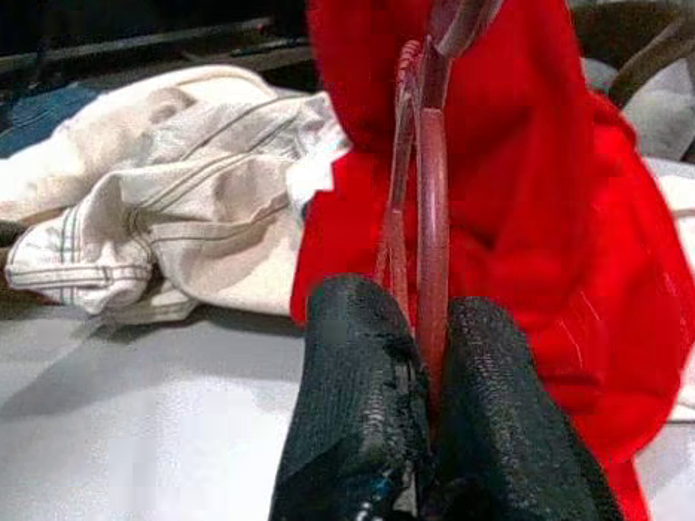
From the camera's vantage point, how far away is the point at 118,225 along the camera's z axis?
359 millimetres

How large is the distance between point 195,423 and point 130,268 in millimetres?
106

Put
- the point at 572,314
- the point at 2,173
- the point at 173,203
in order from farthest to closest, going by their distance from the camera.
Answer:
the point at 2,173 > the point at 173,203 > the point at 572,314

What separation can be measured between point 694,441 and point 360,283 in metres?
0.280

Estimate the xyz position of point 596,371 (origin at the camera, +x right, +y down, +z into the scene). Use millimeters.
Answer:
(104, 46, 249)

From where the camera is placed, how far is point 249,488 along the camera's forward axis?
272mm

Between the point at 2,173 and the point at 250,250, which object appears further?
the point at 2,173

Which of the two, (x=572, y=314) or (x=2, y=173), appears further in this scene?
(x=2, y=173)

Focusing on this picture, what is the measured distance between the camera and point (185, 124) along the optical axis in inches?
18.24

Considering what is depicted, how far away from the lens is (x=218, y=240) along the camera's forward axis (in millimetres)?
370

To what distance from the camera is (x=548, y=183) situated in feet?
0.888

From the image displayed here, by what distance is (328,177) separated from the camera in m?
0.359

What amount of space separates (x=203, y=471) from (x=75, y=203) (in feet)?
0.855

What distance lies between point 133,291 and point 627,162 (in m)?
0.307

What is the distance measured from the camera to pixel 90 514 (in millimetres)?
262

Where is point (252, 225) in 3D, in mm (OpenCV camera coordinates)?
(-60, -22, 382)

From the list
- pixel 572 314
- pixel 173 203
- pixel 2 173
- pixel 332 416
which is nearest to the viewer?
pixel 332 416

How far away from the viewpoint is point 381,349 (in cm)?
7.2

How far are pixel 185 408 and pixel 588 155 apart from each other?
0.235 meters

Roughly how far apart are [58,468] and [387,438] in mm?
276

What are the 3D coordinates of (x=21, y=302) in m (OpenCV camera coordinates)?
(-0.216, 0.028, 0.409)

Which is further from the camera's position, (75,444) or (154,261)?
(154,261)

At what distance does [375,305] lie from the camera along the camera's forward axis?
0.269ft
